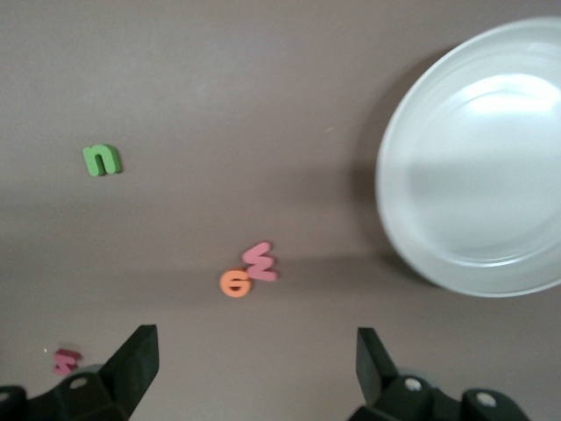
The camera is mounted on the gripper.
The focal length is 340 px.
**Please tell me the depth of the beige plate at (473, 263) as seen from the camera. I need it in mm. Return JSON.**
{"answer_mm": 279}

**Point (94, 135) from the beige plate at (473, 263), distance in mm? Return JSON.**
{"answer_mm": 329}

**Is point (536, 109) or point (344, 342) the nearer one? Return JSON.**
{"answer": "point (536, 109)"}

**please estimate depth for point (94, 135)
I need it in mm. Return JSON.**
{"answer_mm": 275}

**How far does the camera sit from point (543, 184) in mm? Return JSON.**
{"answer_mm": 264}

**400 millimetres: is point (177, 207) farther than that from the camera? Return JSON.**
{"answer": false}

